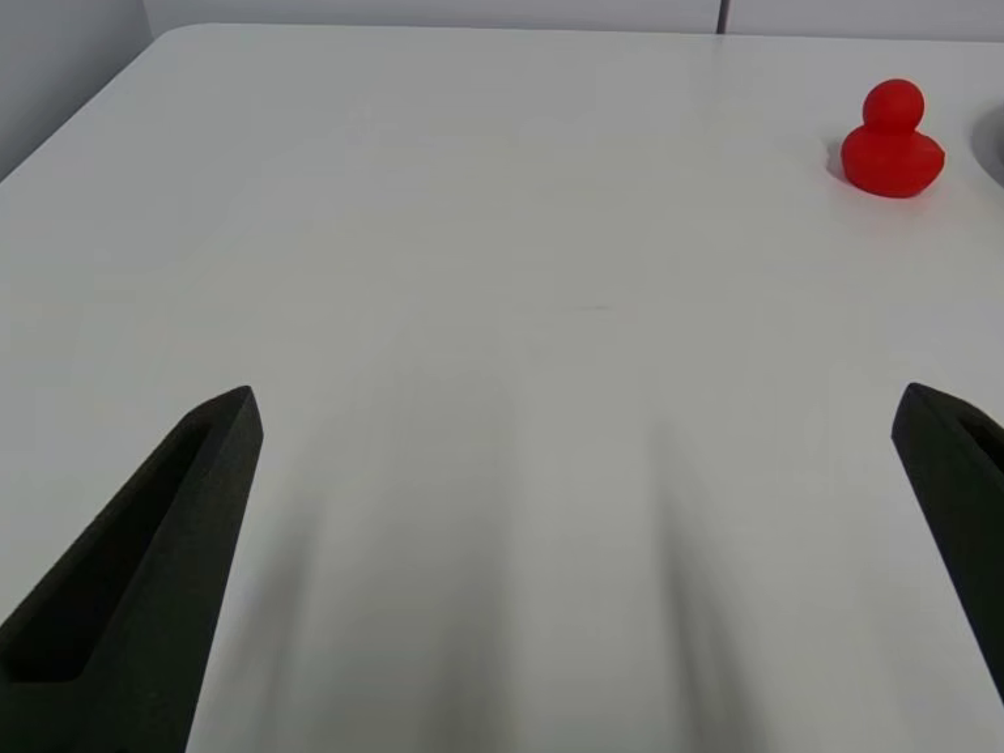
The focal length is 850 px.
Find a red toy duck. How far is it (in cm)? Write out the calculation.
Location: (893, 156)
Opposite edges: (863, 124), (943, 165)
Size in the image = sqrt((943 - 863)^2 + (165 - 124)^2) = 90 px
Actual size: about 4.1 cm
Depth = focal length * actual size / size in the image = 850 * 4.1 / 90 = 38.7 cm
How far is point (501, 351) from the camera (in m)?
0.301
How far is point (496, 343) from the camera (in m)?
0.305
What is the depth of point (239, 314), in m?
0.316
